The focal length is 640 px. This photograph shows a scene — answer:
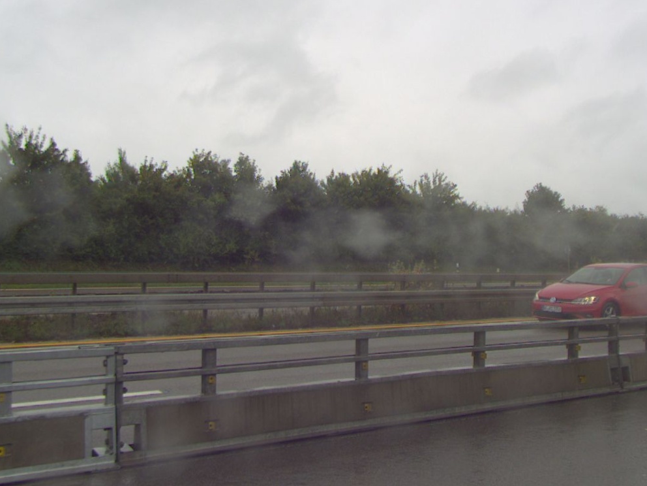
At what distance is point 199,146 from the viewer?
42.0 meters

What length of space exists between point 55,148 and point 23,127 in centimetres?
203

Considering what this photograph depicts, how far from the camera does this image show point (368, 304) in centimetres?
1640

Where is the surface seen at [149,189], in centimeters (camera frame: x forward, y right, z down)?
(3768, -1040, -306)

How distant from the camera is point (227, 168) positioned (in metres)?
42.5

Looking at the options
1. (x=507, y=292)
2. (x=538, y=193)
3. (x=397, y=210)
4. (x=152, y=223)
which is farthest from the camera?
(x=538, y=193)

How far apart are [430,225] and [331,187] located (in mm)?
9451

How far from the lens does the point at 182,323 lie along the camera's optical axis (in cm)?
1254

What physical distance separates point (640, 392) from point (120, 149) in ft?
117

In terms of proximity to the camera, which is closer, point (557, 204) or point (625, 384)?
point (625, 384)

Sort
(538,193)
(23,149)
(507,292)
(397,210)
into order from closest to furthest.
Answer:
1. (507,292)
2. (23,149)
3. (397,210)
4. (538,193)

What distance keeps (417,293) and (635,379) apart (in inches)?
328

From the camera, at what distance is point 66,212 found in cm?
3644

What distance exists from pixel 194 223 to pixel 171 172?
354cm

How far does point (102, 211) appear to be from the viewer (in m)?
37.8

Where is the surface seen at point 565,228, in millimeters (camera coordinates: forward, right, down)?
(60446, 22144, -1241)

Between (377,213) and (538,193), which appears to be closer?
(377,213)

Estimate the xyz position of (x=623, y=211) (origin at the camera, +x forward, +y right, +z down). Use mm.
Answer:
(75355, 34068, -3392)

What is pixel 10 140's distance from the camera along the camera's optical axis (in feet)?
116

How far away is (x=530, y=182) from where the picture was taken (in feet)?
198

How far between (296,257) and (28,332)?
32.7 m

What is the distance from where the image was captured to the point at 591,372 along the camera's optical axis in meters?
7.63

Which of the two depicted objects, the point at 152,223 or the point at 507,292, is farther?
the point at 152,223
